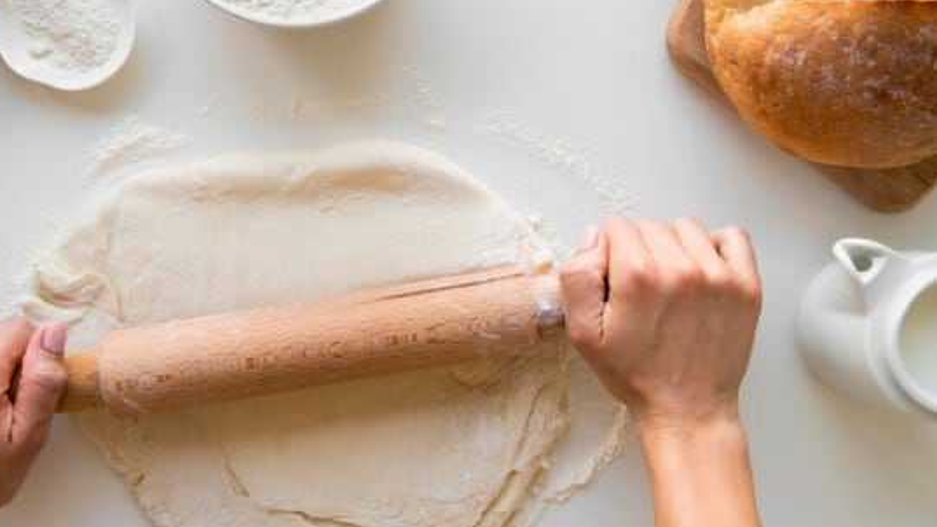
Seen from the camera, the rolled dough lies at a depth of 743 millimetres.
Looking through the camera, the white bowl of flour at (63,21) is about 741 millimetres away.
Going straight from the white bowl of flour at (63,21) to the rolled dough at (316,445) covers 257 millimetres.
Between the wooden rolling pin at (314,342) and the spot at pixel (909,437), the distance is 330 millimetres.
The camera sees the spot at pixel (683,198) at a depth of 768 millimetres.
